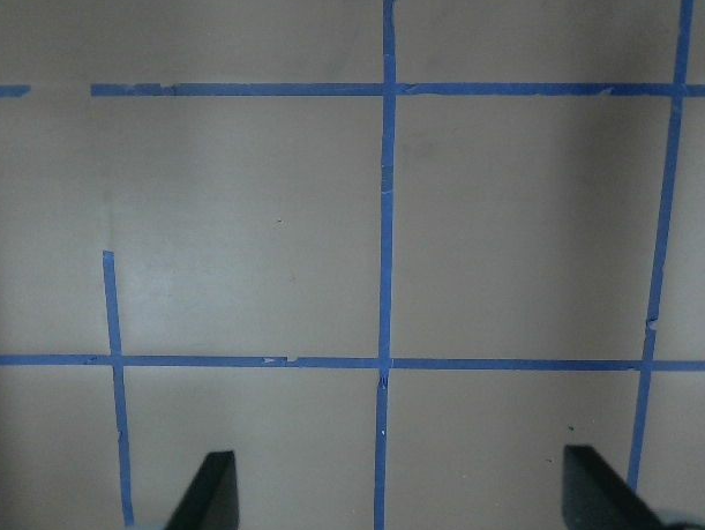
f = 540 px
**Question:** the depth at the spot at 533,75? A rough figure will do.
**Answer:** 439 millimetres

**Question:** the depth at the spot at 197,292? A rough figure will do.
**Answer:** 483 millimetres

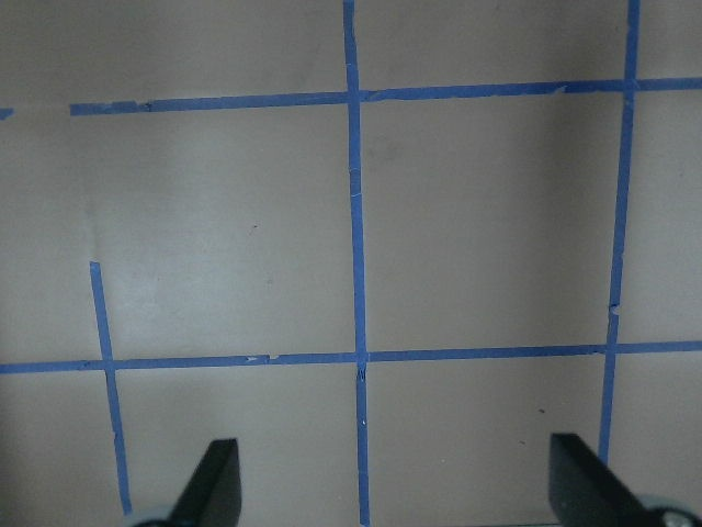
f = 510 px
**Question:** the depth at the spot at 398,324? A rough figure will do.
**Answer:** 485 millimetres

**Question:** the depth at the spot at 200,325? A rough figure will do.
**Answer:** 488 millimetres

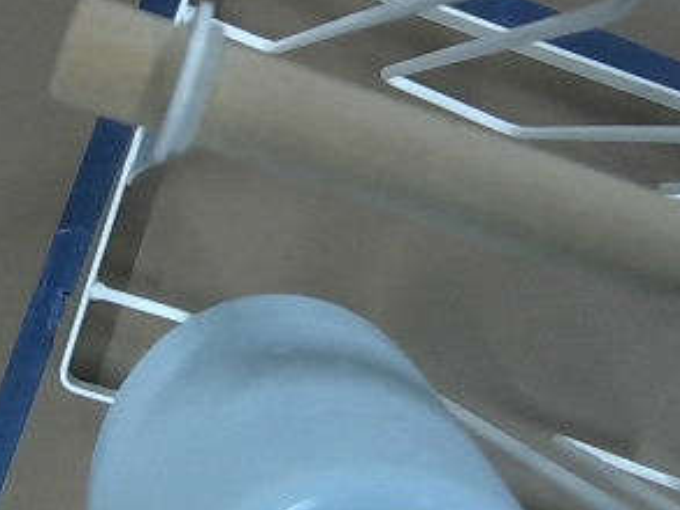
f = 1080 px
**Question:** the depth at the spot at 534,98? A rough figure will do.
**Answer:** 315 millimetres

**Question:** the depth at the spot at 669,223? A rough figure will do.
**Answer:** 136 millimetres

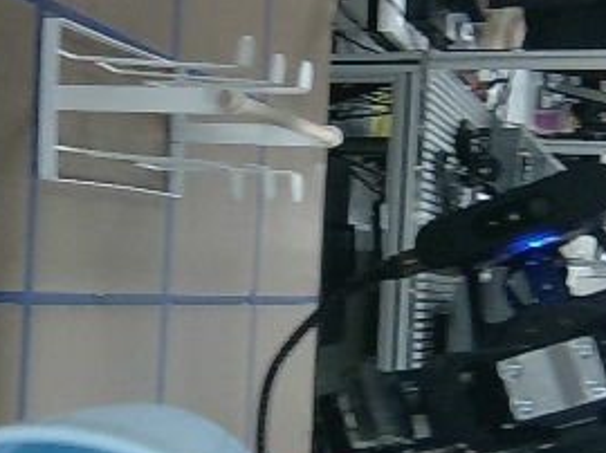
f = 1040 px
**Question:** the depth at the spot at 10,270? A rough figure will do.
**Answer:** 800 millimetres

**Question:** the depth at the spot at 402,407? A rough figure will do.
**Answer:** 366 millimetres

